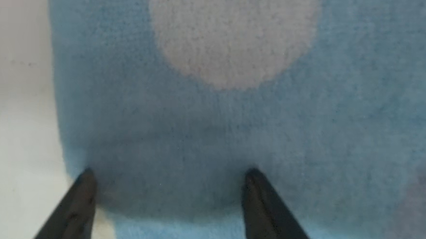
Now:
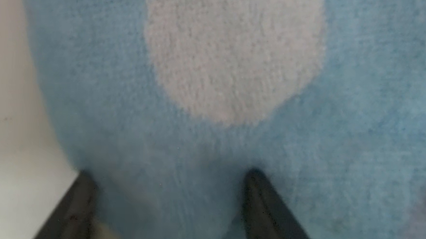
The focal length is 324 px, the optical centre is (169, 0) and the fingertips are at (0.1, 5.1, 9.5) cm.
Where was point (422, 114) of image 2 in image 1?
[422, 102]
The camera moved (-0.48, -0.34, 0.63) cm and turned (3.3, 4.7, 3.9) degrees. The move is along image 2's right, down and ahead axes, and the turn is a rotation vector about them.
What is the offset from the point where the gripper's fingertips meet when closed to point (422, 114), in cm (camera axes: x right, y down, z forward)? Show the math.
Match in image 1: (422, 102)
Lens distortion: small
Corrected for the turn = (422, 102) rotated by (-3.3, -4.7, -3.9) degrees = (392, 100)
Shift in x = 392 − 422 = -30 px
Pixels from centre = 392 − 169 = 223 px
Depth = (focal length × move right − pixels from centre × move ahead) ÷ shift = (324 × (-0.48) − 223 × 0.63) ÷ (-30) = (-155.52 − 140.49) ÷ (-30) = -296.01 ÷ (-30) = 9.9 cm
Right of the camera ≈ 7.7 cm
Down from the camera ≈ 3.2 cm
From the fingertips = (right, down, depth) − fingertips = (7.7, 3.2, 9.9) − (0.1, 5.1, 9.5) = (7.6, -1.9, 0.4) cm
Between the fingers? no
